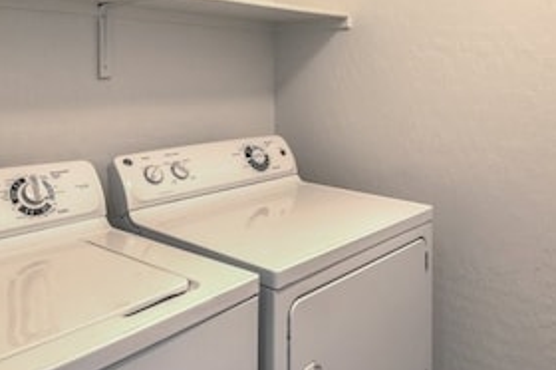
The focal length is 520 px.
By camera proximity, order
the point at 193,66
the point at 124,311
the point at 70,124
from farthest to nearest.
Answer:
the point at 193,66, the point at 70,124, the point at 124,311

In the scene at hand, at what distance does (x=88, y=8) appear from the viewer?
162 cm

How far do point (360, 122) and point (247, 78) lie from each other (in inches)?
21.0

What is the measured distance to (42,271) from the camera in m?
1.16

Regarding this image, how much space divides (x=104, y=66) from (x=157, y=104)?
0.26 meters

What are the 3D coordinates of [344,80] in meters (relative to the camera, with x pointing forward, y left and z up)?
(2.11, -0.28, 0.45)

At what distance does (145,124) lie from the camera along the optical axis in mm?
1853

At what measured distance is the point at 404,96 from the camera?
195cm

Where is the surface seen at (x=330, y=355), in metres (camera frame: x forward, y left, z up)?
(1.32, -0.13, -0.39)

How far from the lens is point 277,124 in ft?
7.86

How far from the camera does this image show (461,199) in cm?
187

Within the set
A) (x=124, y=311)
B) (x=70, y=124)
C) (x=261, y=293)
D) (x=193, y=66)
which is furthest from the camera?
(x=193, y=66)

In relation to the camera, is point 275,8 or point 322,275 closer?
point 322,275

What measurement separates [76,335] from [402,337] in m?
0.99

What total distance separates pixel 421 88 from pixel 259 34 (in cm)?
78

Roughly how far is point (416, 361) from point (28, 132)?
4.44 ft

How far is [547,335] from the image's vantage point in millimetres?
1761

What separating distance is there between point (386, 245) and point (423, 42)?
819 mm

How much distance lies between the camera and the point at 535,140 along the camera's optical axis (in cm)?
167

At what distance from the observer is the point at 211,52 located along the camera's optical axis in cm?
204

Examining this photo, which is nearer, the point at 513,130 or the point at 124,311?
the point at 124,311

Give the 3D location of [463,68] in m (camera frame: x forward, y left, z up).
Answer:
(1.78, -0.66, 0.42)

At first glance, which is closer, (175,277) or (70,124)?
(175,277)
